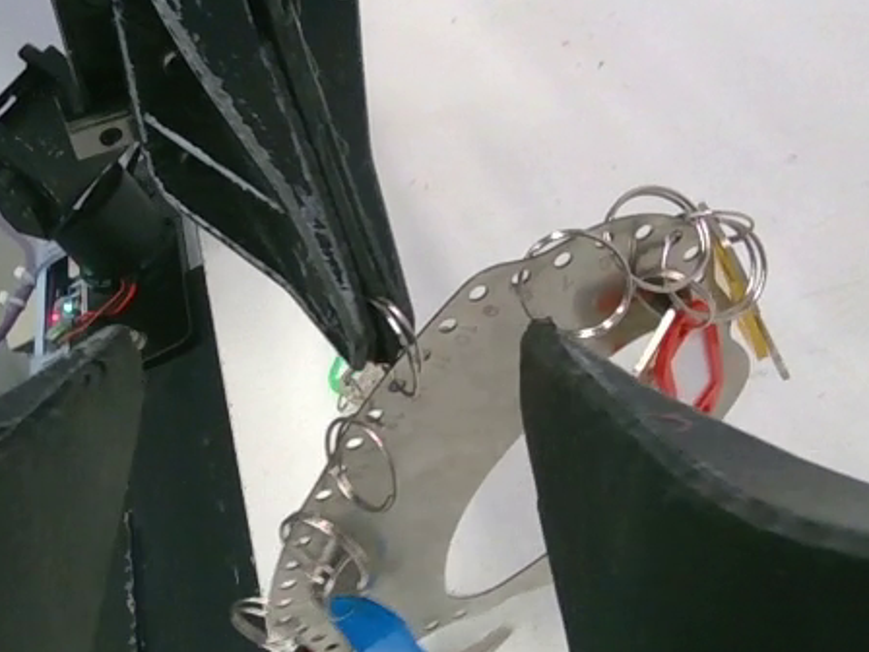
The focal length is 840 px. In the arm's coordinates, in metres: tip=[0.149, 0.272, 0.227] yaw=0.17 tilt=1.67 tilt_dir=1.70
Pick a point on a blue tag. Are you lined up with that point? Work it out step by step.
Blue tag: pixel (361, 625)
Where the gripper would land, going straight down: (451, 512)
Offset right in the picture ≈ -0.027 m
Offset up in the picture ≈ -0.018 m
Picture right, in the arm's axes = (cos(yaw), sin(yaw)) = (cos(0.17), sin(0.17)) = (0.986, 0.169)
Picture up, in the arm's axes = (-sin(yaw), cos(yaw)) = (-0.169, 0.986)
Move = offset right * picture right + offset up * picture up = -0.027 * (0.986, 0.169) + (-0.018) * (-0.169, 0.986) = (-0.024, -0.022) m
Target = tip + move = (0.149, 0.272) + (-0.024, -0.022) = (0.125, 0.250) m
Distance to move = sqrt((-0.024)^2 + (-0.022)^2) = 0.033 m
Lined up (within 0.02 m)? 0.033 >= 0.02, so no
